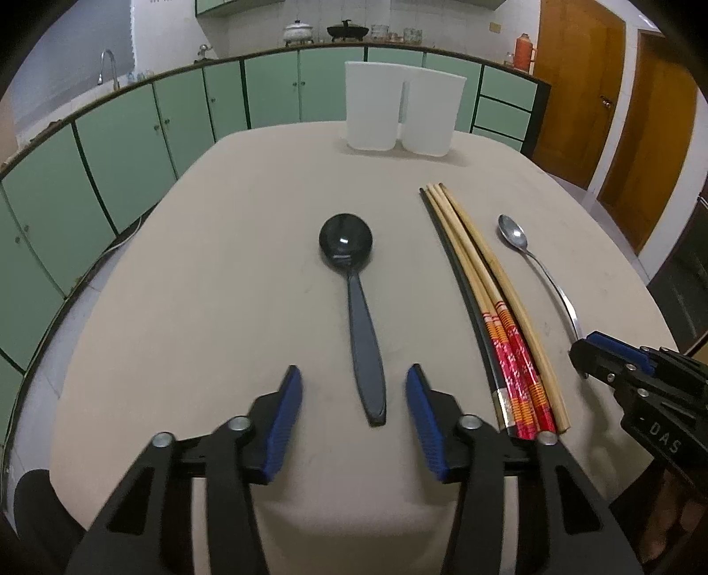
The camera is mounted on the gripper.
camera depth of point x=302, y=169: 27.8 cm
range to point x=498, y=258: 19.3 cm
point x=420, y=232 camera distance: 20.7 cm
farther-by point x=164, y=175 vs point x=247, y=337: 98.5 cm
